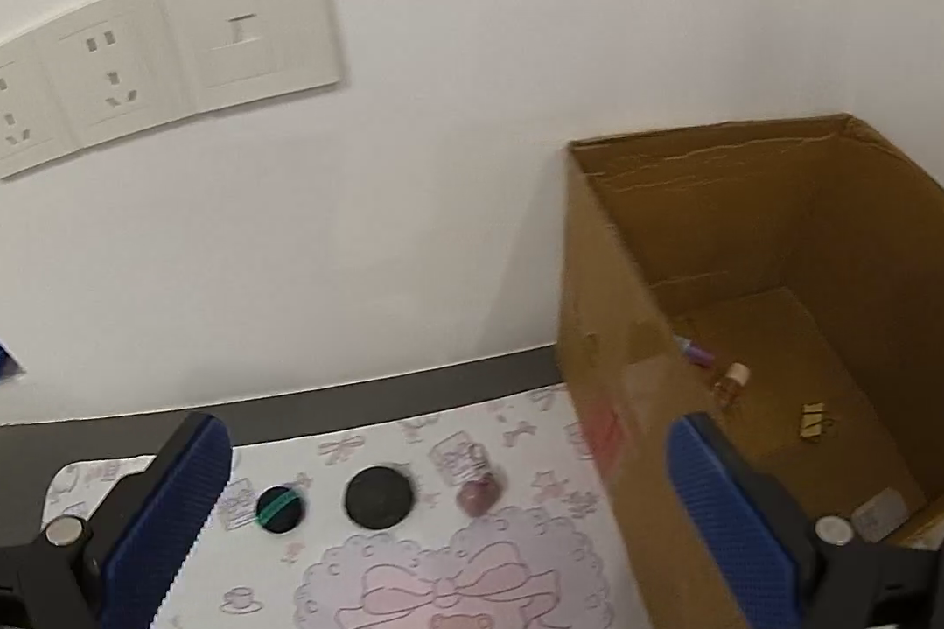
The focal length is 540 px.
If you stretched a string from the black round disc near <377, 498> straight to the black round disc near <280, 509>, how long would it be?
approximately 78 mm
